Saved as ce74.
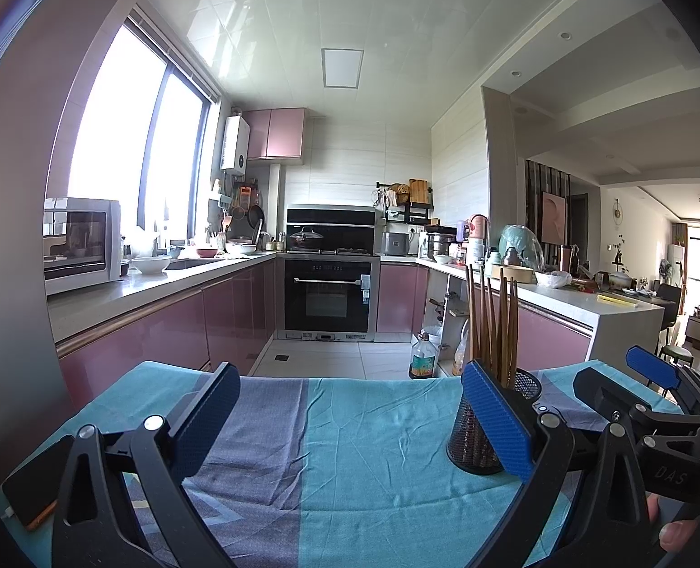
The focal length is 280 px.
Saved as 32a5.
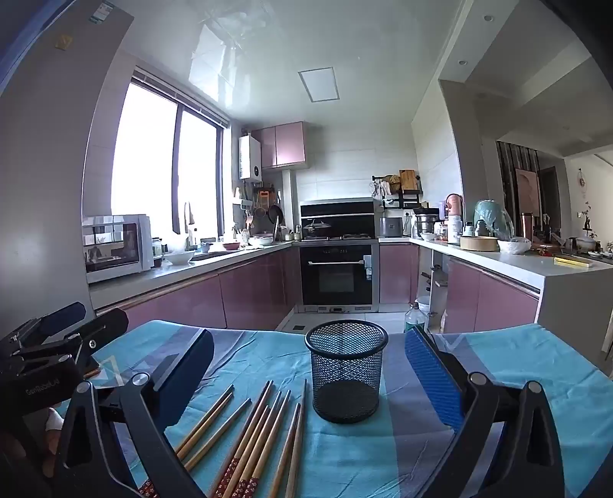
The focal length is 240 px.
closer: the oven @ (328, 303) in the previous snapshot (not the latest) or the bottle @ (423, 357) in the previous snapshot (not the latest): The bottle
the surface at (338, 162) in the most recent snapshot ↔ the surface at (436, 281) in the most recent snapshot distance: 1.88 meters
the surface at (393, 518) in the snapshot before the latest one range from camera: 0.17 meters
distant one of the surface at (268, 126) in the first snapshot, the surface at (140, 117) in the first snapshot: The surface at (268, 126) in the first snapshot
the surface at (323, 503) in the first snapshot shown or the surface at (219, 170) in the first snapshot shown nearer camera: The surface at (323, 503) in the first snapshot shown
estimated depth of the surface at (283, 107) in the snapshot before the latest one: 2.30 meters
